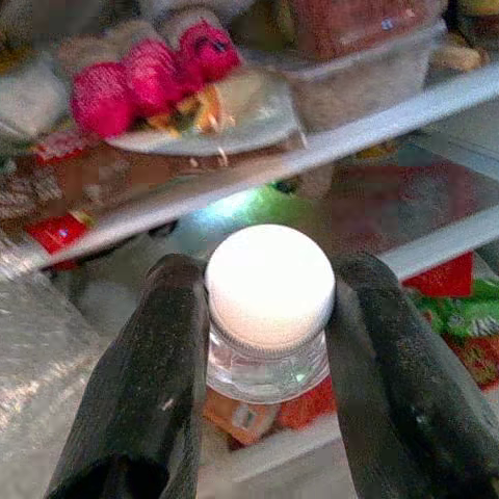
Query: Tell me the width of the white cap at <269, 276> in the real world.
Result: about 1.0 in
